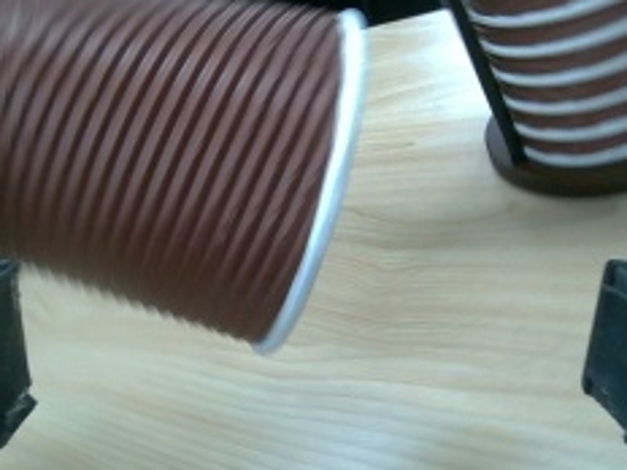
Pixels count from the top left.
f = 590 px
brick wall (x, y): Not visible.
the spot at (595,22) depth value: 0.228 m.
cup (x, y): (114,155)
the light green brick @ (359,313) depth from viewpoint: Not in view.
the spot at (352,306) ↔ the spot at (606,160) distance: 0.126 m.
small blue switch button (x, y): Not in the image.
